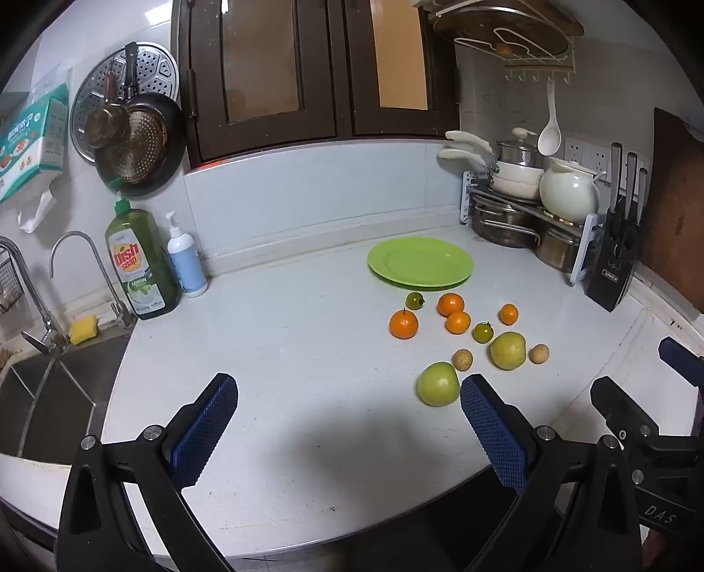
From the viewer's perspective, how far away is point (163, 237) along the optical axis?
47.7 centimetres

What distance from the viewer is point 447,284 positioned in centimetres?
46.2

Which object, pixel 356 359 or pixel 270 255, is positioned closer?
pixel 356 359

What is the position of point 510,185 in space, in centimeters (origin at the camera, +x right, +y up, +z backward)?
(40.7, 28.7, -55.4)

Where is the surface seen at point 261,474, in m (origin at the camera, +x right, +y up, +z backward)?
(-0.090, -0.180, -0.225)

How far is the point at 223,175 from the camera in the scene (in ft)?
1.630

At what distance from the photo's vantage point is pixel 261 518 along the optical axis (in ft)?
0.600

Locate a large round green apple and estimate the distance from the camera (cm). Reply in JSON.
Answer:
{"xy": [438, 384], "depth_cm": 26.5}

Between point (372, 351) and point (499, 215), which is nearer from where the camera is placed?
point (372, 351)

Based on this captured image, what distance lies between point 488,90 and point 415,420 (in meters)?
0.846

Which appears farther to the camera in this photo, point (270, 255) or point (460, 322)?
point (270, 255)

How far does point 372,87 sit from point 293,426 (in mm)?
752

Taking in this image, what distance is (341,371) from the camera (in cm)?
34.1

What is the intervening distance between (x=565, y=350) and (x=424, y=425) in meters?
0.270

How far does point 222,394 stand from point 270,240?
567mm

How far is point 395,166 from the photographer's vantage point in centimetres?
62.5

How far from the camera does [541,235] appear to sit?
1.780 feet

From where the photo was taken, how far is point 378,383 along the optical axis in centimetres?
32.2
